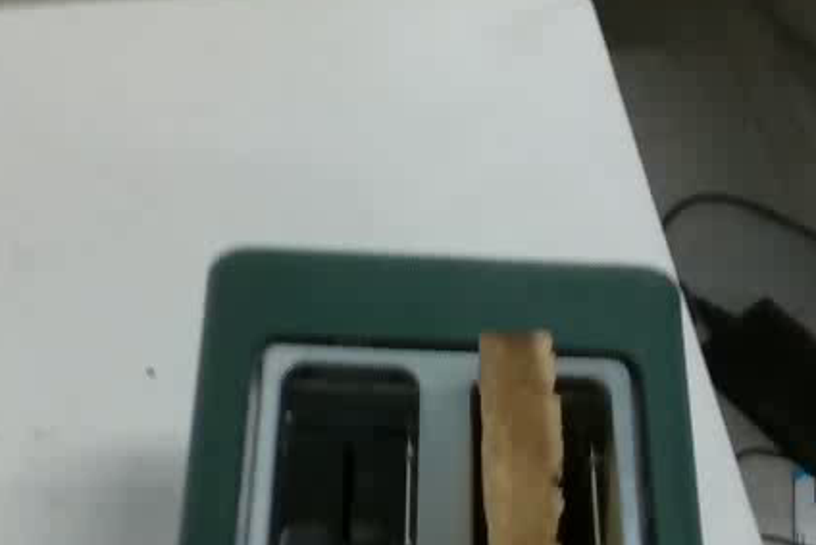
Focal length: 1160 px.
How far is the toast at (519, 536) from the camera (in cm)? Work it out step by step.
Actual span ≈ 1.4 cm
Endpoints: (488, 536), (559, 536)
Span in pixels = 559 - 488 = 71 px
Depth = focal length · actual span / span in pixels = 1160 · 1.4 / 71 = 22.9 cm
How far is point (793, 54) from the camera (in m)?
1.443
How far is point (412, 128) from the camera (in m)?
0.550
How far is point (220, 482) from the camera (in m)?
0.287
